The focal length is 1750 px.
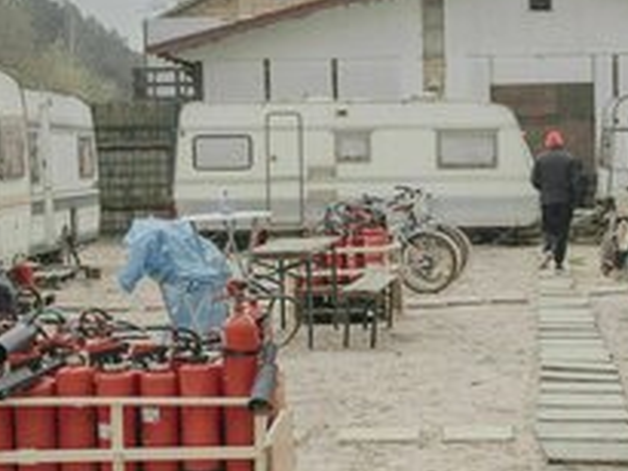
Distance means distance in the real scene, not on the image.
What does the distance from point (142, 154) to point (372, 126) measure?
655 centimetres

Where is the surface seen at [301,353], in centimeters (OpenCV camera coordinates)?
(-9, 94, 1402)

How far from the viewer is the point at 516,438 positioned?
9.94 meters

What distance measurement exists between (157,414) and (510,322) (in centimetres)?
893

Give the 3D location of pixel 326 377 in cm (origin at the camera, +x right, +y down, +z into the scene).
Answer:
(9, 102, 1261)

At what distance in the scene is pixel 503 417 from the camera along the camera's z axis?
10.7 m

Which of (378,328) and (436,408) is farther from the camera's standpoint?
(378,328)

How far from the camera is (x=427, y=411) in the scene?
11.0 metres

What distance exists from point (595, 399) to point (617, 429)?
1.25 meters

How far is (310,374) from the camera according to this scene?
12.8m

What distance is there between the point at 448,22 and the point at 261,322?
23.2 meters

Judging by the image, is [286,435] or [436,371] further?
[436,371]

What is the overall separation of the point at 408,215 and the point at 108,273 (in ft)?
17.6

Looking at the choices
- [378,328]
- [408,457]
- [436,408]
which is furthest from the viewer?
[378,328]

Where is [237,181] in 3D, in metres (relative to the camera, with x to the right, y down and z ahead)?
(-1.09, -0.77, 25.66)

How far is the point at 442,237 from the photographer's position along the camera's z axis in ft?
60.8

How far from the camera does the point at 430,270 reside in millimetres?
18514

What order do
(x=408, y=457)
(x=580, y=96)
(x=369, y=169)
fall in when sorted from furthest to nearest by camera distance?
1. (x=580, y=96)
2. (x=369, y=169)
3. (x=408, y=457)

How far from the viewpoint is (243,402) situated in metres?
7.58

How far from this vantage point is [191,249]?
11.3 meters

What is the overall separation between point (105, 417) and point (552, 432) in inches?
128

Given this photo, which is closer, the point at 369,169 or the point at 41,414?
the point at 41,414

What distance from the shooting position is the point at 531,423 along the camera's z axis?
34.4ft
